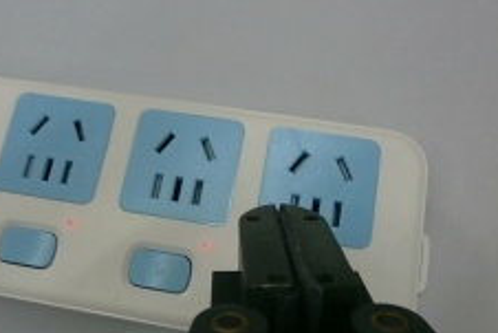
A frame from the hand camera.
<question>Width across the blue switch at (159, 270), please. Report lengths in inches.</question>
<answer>0.5</answer>
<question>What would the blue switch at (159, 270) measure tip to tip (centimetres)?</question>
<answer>1.8</answer>
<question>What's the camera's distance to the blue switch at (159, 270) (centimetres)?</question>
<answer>14.1</answer>
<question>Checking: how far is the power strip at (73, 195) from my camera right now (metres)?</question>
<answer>0.149</answer>
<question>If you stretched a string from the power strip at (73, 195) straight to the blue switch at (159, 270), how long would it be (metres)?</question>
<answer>0.037</answer>
